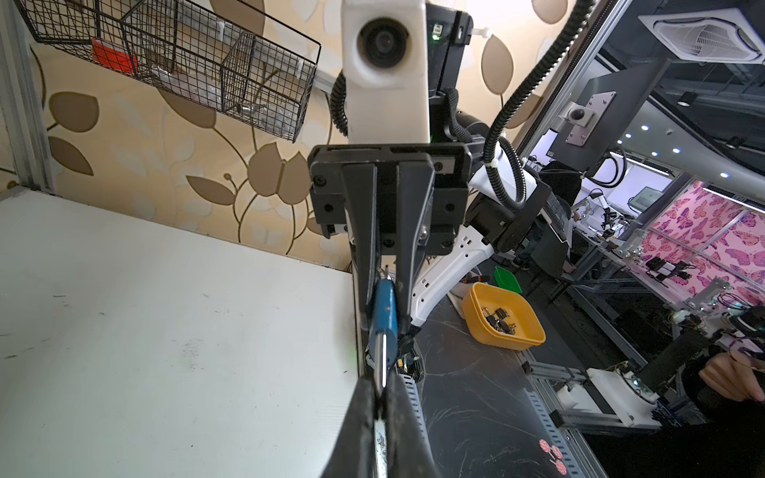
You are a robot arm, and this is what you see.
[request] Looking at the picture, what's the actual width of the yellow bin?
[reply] roughly 26.1 centimeters
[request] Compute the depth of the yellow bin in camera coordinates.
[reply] I'd estimate 85.0 centimeters.
